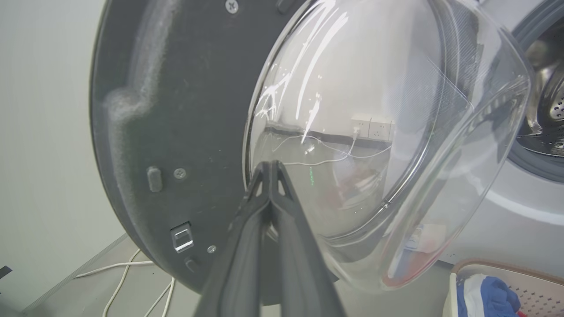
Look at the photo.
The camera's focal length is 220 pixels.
Prompt: Compute the depth of point column 402, row 306 in camera coordinates.
Response: 509 mm.

Prompt: Nearer to camera: point column 450, row 300, or point column 433, row 304?
Response: Point column 450, row 300.

Prompt: what is distance of point column 460, row 247 to the camera
Response: 487 mm.

